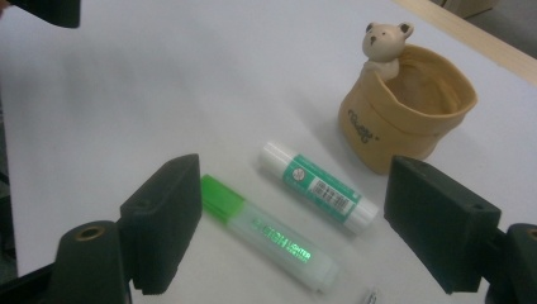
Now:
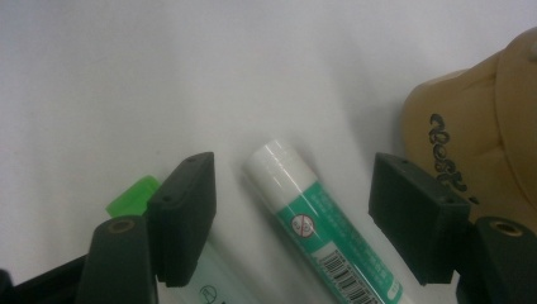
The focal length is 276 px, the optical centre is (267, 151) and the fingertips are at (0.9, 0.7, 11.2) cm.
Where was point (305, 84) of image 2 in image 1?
[280, 117]
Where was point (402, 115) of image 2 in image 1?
[338, 121]
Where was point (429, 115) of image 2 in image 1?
[348, 111]
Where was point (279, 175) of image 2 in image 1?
[279, 154]
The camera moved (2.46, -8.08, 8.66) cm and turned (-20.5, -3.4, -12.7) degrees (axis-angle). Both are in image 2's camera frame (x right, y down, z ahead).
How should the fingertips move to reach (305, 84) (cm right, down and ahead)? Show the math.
Same point in image 1: (280, 117)
Lens distortion: small
With the camera's turn undone = (280, 117) rotated by (20.5, 3.4, 12.7) degrees = (319, 14)
Disparity in y = 14 − 84 = -70 px
Pixels from centre = 14 − 151 = -137 px
Depth = (focal length × move down − pixels from centre × move ahead) / disparity = (276 × (-8.08) − (-137) × 8.66) / (-70) = (-2230.08 − (-1186.42)) / (-70) = -1043.66 / (-70) = 14.9 cm
Right of the camera = (x − centre x) × depth / focal length = (305 − 267) × 14.9 / 276 = 2.1 cm
Down from the camera = (y − centre y) × depth / focal length = (84 − 151) × 14.9 / 276 = -3.6 cm
Offset = (right, down, depth) − fingertips = (2.1, -3.6, 14.9) − (0.9, 0.7, 11.2) = (1.2, -4.3, 3.7) cm
Between the fingers? no
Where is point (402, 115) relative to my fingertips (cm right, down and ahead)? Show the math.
Same point in image 1: (338, 121)
Lens distortion: small
With the camera's turn undone = (338, 121) rotated by (20.5, 3.4, 12.7) degrees = (381, 33)
Disparity in y = 33 − 115 = -82 px
Pixels from centre = 33 − 151 = -118 px
Depth = (focal length × move down − pixels from centre × move ahead) / disparity = (276 × (-8.08) − (-118) × 8.66) / (-82) = (-2230.08 − (-1021.88)) / (-82) = -1208.2 / (-82) = 14.7 cm
Right of the camera = (x − centre x) × depth / focal length = (402 − 267) × 14.7 / 276 = 7.2 cm
Down from the camera = (y − centre y) × depth / focal length = (115 − 151) × 14.7 / 276 = -1.9 cm
Offset = (right, down, depth) − fingertips = (7.2, -1.9, 14.7) − (0.9, 0.7, 11.2) = (6.3, -2.6, 3.5) cm
Between the fingers? no
